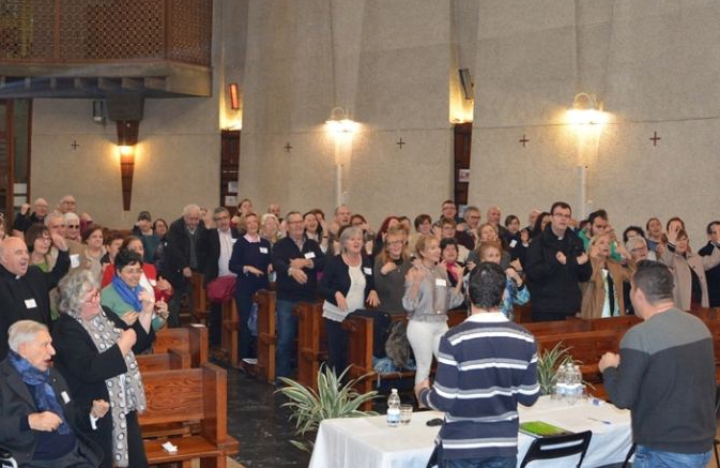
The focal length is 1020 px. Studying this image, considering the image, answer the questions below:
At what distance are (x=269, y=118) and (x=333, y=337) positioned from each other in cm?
877

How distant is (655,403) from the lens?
421cm

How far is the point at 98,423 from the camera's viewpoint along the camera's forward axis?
16.1 ft

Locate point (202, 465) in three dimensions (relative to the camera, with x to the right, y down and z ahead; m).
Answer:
(-0.90, 1.33, 5.81)

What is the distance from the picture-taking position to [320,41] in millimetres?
15443

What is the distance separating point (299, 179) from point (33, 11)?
15.8ft

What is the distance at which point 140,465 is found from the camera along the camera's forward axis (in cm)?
515

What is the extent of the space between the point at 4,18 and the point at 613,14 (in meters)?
8.88

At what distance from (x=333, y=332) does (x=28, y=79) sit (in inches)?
376

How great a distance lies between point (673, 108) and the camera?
11560mm

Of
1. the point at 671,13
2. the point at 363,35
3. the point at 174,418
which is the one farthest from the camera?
the point at 363,35

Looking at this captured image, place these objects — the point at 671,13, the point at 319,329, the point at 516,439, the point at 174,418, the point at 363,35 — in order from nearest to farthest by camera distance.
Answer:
the point at 516,439 < the point at 174,418 < the point at 319,329 < the point at 671,13 < the point at 363,35

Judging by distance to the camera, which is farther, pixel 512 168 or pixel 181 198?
pixel 181 198

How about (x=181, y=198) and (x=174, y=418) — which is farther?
(x=181, y=198)

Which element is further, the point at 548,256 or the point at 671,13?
the point at 671,13

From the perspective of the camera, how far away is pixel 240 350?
9.69 m

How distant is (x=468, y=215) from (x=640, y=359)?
7729 mm

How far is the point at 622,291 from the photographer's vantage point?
28.1 feet

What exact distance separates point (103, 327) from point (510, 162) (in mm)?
8980

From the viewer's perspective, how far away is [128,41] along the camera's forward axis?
15.4 meters

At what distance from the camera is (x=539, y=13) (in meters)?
12.9

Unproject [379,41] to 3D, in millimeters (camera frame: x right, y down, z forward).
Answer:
(265, -2742, 14682)

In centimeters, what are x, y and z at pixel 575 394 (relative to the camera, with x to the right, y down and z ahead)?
(122, 92, 595)
